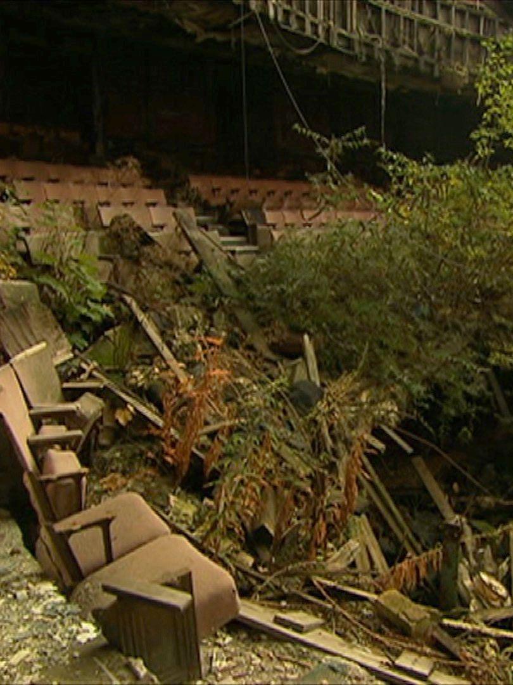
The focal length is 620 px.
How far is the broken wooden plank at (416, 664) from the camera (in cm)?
251.0
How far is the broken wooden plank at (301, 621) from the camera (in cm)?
256.4
